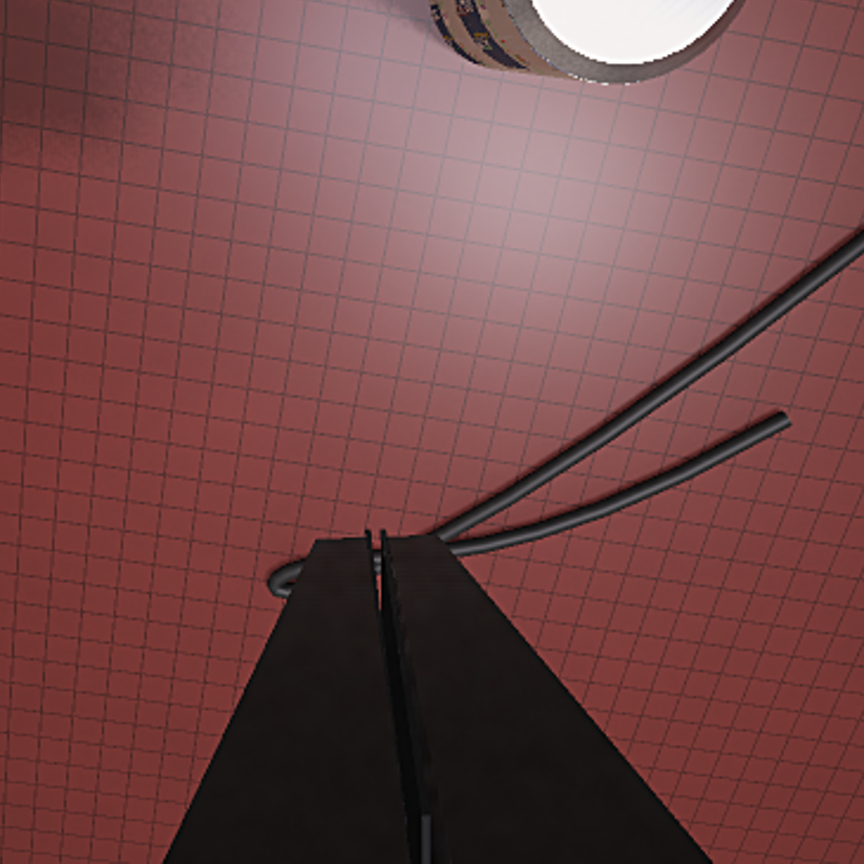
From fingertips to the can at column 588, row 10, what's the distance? 5.2in
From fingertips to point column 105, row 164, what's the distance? 10.0in
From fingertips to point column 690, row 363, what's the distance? 10.9in
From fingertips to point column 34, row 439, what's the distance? 11.1in
